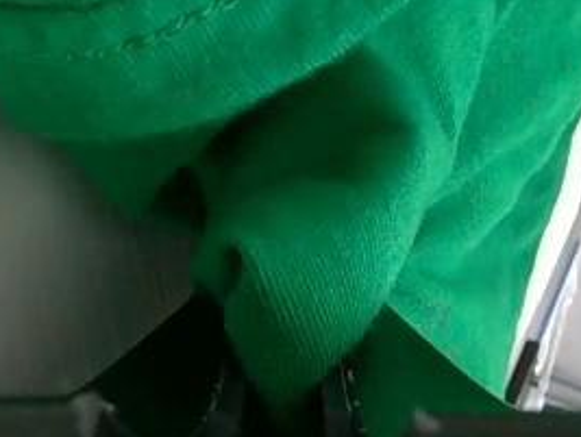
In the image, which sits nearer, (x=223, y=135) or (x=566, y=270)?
(x=223, y=135)

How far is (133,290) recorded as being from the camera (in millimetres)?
123

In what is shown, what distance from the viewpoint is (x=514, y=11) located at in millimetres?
147

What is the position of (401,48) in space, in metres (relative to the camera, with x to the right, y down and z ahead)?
(0.014, -0.021, 0.105)

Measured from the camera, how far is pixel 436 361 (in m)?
0.088

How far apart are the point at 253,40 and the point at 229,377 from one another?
0.035 meters

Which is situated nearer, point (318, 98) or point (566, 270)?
point (318, 98)

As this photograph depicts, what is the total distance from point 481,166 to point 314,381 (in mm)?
71

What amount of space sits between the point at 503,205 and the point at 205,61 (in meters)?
0.088

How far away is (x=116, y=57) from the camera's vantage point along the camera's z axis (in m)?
0.084

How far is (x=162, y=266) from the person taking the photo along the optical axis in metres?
0.130

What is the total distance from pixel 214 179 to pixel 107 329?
0.098 ft

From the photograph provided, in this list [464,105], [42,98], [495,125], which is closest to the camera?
[42,98]

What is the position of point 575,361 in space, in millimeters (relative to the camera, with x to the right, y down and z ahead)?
(324, 162, 981)

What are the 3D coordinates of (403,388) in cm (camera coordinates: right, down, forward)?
(1.1, 1.6, 8.1)

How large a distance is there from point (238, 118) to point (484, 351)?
93 mm

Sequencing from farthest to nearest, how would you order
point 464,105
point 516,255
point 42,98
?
point 516,255
point 464,105
point 42,98

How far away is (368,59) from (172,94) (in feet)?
0.087

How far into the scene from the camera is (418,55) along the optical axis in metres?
0.107

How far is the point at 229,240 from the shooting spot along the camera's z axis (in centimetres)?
8.9

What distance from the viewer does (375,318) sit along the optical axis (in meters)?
0.099

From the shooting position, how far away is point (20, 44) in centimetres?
8.0
